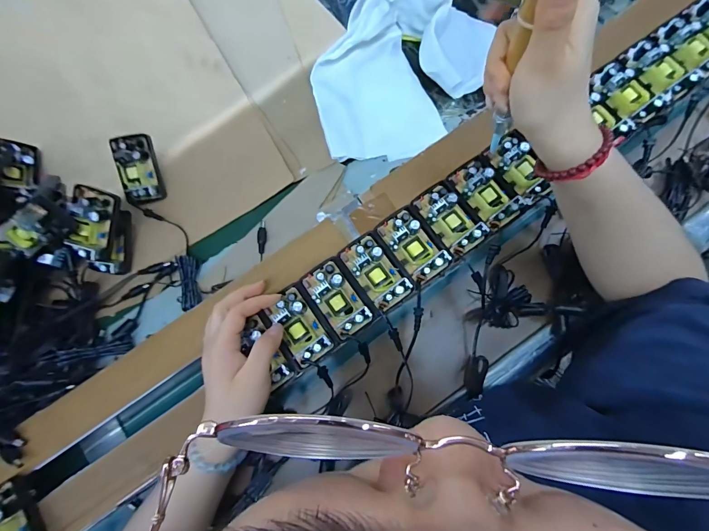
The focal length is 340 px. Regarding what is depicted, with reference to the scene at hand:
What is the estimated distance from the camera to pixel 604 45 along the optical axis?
52.0 centimetres

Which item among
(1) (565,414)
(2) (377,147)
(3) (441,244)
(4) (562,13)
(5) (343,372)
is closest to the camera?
(4) (562,13)

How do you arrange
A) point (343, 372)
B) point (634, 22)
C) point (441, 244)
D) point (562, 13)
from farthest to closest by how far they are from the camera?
point (634, 22), point (343, 372), point (441, 244), point (562, 13)

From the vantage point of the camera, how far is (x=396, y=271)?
359 millimetres

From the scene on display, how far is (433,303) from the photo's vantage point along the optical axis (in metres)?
0.433

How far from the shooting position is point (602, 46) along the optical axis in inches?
20.53

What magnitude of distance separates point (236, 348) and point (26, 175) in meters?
0.395

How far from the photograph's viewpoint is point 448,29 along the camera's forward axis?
41.4 centimetres

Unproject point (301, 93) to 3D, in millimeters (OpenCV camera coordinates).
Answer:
(-71, -232, 458)

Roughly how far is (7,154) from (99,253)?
0.167 m

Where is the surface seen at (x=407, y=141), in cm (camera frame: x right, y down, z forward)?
(6.9, -16.3, 44.8)

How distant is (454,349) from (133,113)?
541 mm

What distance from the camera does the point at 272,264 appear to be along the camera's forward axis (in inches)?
14.82

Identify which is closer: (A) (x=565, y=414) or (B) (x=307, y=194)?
(A) (x=565, y=414)

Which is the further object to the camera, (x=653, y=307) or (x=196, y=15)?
(x=196, y=15)

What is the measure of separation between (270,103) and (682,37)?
0.487 metres

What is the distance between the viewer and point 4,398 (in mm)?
356

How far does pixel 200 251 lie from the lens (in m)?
0.433

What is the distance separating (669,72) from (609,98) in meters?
0.065

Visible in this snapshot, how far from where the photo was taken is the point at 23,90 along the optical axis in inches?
18.17

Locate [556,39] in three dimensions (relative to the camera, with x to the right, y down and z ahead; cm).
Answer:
(11.8, -13.2, 20.0)

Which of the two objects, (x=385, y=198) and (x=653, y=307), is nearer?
(x=653, y=307)

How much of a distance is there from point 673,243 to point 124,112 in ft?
2.149
